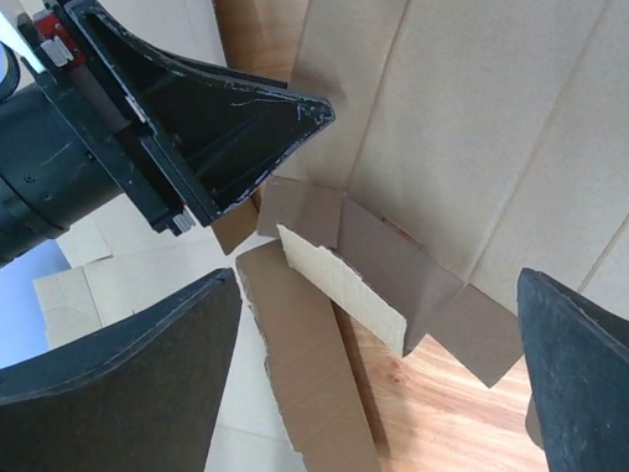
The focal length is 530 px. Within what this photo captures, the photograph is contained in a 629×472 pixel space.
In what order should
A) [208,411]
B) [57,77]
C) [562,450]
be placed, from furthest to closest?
1. [57,77]
2. [208,411]
3. [562,450]

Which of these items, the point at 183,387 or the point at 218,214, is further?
the point at 218,214

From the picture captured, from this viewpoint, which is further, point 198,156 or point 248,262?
point 248,262

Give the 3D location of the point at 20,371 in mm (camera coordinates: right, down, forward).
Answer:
(-45, 21, 87)

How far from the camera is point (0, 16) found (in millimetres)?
195

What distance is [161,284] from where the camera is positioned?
0.524 meters

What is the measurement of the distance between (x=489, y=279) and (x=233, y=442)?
34.6 cm

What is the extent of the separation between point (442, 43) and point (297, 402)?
0.214 meters

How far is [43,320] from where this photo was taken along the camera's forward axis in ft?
2.057

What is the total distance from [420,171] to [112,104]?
15.2 centimetres

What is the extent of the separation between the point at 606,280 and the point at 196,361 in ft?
0.629

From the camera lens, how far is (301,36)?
0.313 meters

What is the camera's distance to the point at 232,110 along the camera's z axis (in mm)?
243

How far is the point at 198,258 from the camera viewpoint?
1.520 feet

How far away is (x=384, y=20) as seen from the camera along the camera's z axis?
0.888 feet

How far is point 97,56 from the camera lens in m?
0.207

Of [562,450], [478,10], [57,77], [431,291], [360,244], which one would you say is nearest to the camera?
[562,450]

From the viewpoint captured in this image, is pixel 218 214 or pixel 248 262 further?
pixel 248 262

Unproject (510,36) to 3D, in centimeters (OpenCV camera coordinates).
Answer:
(8.8, -9.0, 22.7)

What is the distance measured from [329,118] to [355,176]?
0.181 ft

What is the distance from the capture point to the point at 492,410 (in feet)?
0.974

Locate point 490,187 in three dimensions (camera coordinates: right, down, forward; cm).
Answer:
(8.8, -2.4, 25.6)

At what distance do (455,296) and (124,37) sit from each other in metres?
0.204
